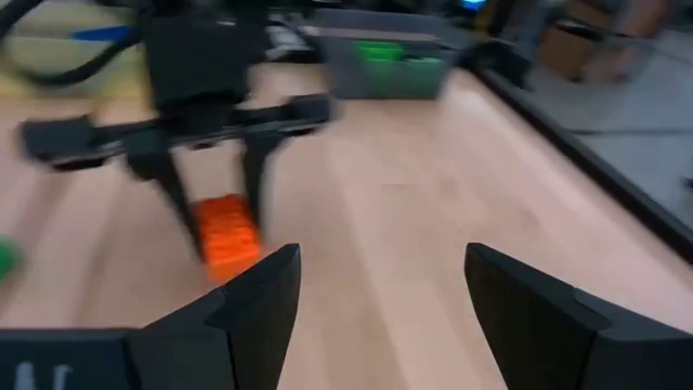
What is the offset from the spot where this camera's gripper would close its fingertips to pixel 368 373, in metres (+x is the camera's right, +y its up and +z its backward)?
(0.003, -0.087, -0.101)

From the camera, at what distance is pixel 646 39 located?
2899 mm

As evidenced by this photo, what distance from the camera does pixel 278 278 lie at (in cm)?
8.2

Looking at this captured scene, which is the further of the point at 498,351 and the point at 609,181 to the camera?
the point at 609,181

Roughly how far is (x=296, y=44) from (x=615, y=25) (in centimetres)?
326.1

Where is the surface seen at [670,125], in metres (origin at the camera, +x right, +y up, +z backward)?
(2.388, 0.540, -2.556)

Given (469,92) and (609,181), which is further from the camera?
(469,92)

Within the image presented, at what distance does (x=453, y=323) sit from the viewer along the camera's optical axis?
0.243 meters

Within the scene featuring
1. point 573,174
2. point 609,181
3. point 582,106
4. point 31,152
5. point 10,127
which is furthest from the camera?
point 582,106

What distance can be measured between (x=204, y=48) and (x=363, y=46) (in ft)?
1.270

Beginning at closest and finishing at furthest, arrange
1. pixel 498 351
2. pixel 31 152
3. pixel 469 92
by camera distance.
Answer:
pixel 498 351
pixel 31 152
pixel 469 92

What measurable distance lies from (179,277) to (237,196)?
69 millimetres

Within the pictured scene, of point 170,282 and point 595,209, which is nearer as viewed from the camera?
point 170,282

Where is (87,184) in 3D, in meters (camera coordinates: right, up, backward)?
(-0.220, 0.012, -0.294)

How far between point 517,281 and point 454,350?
6.84 inches

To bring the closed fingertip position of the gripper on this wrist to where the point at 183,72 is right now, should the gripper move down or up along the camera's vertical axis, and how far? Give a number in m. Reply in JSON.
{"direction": "up", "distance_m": 0.083}

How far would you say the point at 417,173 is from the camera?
36.8 centimetres

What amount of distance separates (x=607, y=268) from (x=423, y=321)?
0.186 m

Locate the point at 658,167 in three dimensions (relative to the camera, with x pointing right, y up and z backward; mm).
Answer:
(1863, 185, -2068)

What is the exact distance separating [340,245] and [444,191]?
0.133 metres

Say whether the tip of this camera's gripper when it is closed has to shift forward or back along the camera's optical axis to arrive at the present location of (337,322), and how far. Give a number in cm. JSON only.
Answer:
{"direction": "forward", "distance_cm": 12.3}

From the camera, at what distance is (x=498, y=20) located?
10.154 ft

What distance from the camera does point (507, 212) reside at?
13.39 inches

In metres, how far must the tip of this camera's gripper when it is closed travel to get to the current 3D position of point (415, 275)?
0.170

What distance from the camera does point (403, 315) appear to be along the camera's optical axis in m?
0.242

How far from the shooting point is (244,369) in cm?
6.5

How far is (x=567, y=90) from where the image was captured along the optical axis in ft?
9.284
